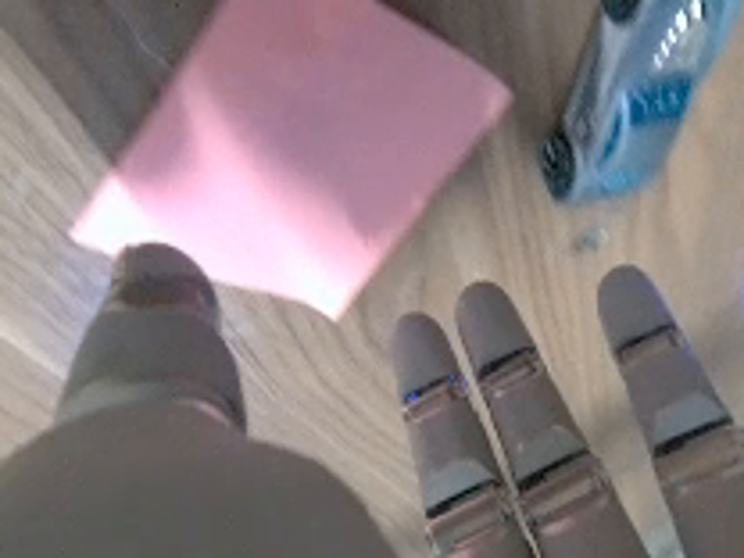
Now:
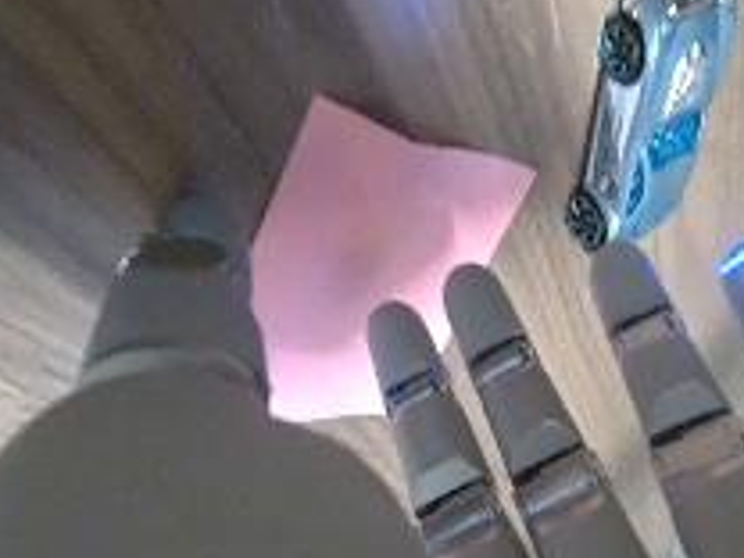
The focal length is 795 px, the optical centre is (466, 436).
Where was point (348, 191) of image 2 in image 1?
[302, 35]
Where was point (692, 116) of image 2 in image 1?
[681, 81]
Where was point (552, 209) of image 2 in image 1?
[526, 141]
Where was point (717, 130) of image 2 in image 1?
[714, 118]
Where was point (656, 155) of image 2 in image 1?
[636, 111]
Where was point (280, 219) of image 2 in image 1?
[225, 41]
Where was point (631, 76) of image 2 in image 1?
[624, 14]
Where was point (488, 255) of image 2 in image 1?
[451, 168]
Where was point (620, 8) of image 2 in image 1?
out of view
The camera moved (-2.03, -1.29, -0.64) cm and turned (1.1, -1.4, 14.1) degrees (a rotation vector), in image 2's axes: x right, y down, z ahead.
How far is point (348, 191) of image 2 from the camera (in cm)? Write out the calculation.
Same point in image 1: (302, 35)
Lens distortion: small, but non-square pixels can throw off triangulation
Depth ≈ 16.7 cm
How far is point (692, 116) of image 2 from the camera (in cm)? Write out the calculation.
Same point in image 1: (681, 81)
Lens distortion: small, but non-square pixels can throw off triangulation
Depth ≈ 20.7 cm
